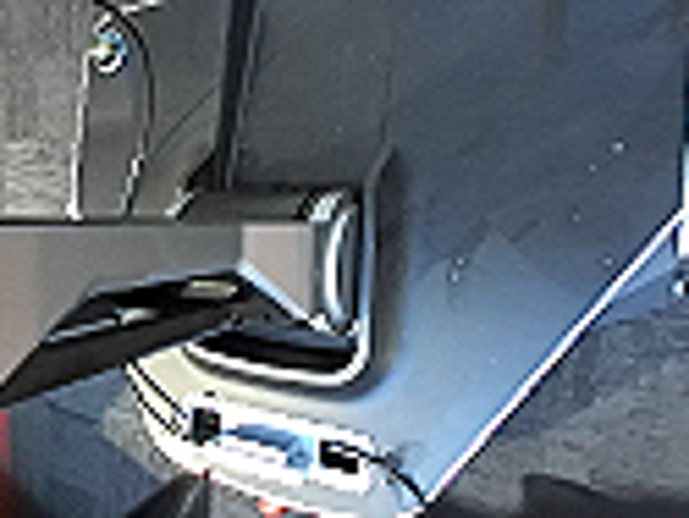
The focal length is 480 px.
Judging by eye, the spot at (405, 410) is 435 mm from the camera.
The estimated depth of the spot at (267, 438) from the camera is 485 mm.
Comparing the spot at (228, 289) and the spot at (504, 212), the smaller distance from the camera belongs to the spot at (228, 289).
Given the spot at (454, 338) and the spot at (140, 245), the farther one from the lens is the spot at (454, 338).
